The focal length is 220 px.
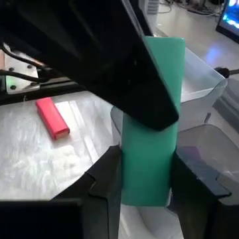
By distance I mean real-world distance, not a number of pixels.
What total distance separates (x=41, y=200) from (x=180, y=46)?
0.250 feet

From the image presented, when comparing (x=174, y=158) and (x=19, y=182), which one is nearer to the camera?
(x=174, y=158)

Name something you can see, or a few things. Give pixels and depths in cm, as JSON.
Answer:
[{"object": "teal block", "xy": [147, 163], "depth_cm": 9.5}]

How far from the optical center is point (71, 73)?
7.7 centimetres

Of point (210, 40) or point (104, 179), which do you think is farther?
point (210, 40)

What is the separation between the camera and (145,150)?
0.095 meters

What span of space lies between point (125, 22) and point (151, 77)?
0.022 metres

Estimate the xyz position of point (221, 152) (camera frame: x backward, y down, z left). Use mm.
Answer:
(-311, 47, -147)

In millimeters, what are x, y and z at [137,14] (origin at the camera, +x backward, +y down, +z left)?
(-117, -57, -10)

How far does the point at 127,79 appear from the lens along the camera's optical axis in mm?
81

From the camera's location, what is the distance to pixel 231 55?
2.420 meters

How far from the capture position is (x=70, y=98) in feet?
1.206

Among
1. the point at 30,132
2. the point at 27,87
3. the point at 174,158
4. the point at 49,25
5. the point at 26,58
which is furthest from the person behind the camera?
the point at 26,58

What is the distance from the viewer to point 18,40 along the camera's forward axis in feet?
0.228

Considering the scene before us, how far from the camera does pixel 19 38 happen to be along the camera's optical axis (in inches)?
2.73

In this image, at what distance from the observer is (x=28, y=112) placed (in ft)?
1.103

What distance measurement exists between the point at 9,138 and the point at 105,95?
26.2 centimetres

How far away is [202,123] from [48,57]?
1.043ft
